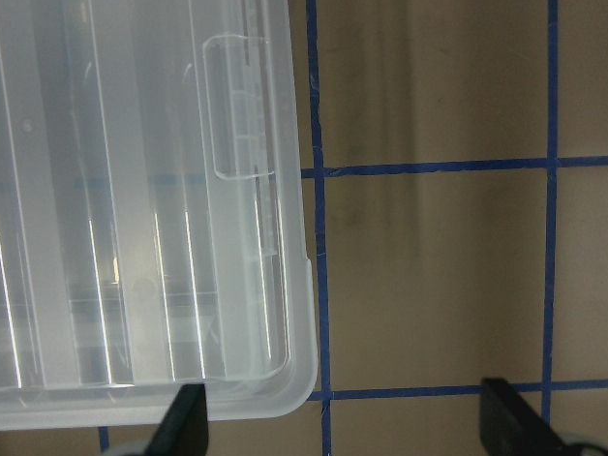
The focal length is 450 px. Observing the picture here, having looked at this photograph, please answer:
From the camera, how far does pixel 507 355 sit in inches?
18.77

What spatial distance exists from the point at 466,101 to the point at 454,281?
7.17 inches

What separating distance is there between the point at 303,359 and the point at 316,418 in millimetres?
199

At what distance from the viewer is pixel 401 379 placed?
481mm

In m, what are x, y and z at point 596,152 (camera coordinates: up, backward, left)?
(0.076, -0.449, -0.294)

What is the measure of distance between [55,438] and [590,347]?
0.588m

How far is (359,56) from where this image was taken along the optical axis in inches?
17.32

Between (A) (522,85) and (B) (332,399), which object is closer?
(A) (522,85)

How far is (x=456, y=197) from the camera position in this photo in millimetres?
456

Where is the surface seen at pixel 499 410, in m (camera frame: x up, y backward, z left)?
(-0.053, -0.130, -0.057)

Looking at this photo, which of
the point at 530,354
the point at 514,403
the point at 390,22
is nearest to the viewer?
the point at 514,403

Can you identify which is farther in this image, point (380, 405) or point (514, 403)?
point (380, 405)

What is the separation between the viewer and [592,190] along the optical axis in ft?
1.488

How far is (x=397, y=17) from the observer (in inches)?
17.13

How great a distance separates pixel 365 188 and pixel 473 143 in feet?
0.382

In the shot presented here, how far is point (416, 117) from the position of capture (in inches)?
17.58

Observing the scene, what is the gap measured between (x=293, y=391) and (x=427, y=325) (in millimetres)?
201

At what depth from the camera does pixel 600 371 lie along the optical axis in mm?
478

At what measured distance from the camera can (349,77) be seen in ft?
1.451

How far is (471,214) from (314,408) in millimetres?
264

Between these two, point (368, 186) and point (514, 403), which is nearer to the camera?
point (514, 403)

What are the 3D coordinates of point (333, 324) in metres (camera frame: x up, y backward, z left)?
(-0.102, -0.474, -0.031)

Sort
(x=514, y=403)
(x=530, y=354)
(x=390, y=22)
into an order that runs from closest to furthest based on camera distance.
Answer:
(x=514, y=403) → (x=390, y=22) → (x=530, y=354)
